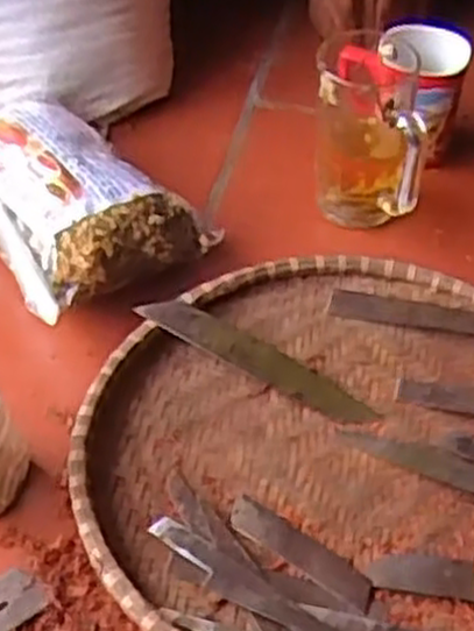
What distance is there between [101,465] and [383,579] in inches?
7.33

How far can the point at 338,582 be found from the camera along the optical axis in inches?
19.87

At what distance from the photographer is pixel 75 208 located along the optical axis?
25.73 inches

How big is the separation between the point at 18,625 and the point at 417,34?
563 mm

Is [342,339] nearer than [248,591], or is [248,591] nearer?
[248,591]

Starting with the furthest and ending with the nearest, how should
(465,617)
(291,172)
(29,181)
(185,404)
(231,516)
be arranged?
(291,172) → (29,181) → (185,404) → (231,516) → (465,617)

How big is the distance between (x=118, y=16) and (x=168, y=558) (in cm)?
48.2

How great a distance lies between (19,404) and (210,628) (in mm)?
223

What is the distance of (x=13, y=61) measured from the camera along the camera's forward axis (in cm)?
79.5

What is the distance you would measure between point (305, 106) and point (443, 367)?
0.312 metres

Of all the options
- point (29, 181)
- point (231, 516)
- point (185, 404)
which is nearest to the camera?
point (231, 516)

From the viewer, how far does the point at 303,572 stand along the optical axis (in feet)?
1.680

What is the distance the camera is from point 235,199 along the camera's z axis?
855mm

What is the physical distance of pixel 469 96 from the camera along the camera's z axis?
2.994 ft

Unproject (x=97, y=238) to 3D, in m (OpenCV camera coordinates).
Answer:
(-0.096, -0.052, 0.645)

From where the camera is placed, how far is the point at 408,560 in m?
0.513

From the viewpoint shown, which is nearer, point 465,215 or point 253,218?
point 465,215

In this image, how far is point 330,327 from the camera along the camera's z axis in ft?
2.134

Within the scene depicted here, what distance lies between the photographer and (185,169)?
86.2 centimetres

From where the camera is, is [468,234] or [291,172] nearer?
[468,234]

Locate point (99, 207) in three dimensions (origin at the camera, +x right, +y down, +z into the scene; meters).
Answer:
(-0.096, -0.074, 0.658)

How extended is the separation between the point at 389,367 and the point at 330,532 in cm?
14.1

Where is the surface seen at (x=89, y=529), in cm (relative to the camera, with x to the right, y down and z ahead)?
(-8.4, 12.2, 50.9)
